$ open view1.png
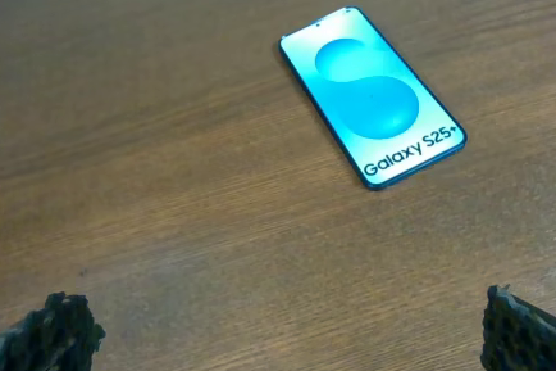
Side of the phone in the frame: right.
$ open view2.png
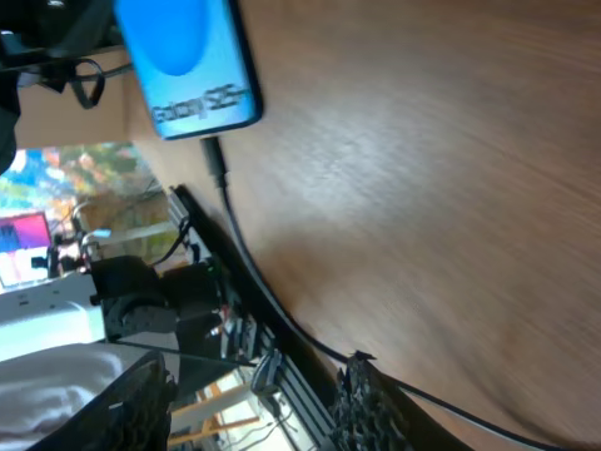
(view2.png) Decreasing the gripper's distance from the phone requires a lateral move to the left.
